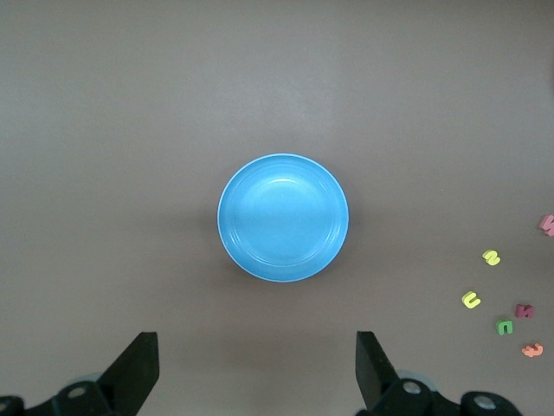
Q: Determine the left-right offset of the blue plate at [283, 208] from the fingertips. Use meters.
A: right: 0.015
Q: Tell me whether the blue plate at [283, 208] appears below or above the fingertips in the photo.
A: above
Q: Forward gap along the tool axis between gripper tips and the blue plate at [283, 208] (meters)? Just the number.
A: 0.364
